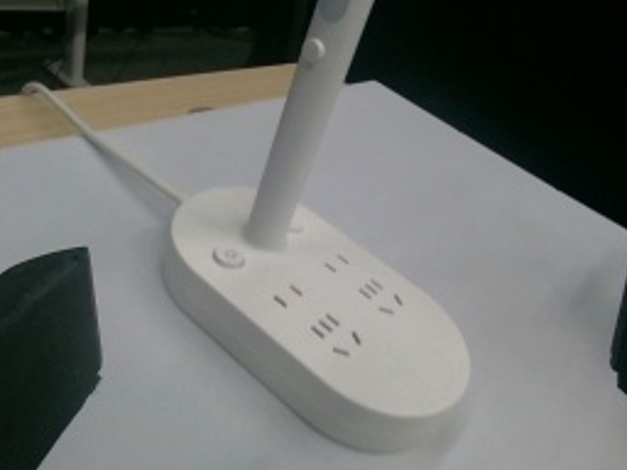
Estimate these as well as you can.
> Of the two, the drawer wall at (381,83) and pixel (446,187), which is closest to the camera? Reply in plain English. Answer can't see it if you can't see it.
can't see it
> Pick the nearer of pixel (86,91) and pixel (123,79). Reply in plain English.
The nearer to the camera, of pixel (86,91) and pixel (123,79), is pixel (86,91).
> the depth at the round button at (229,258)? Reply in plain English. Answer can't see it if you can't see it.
The depth of the round button at (229,258) is 27.1cm.
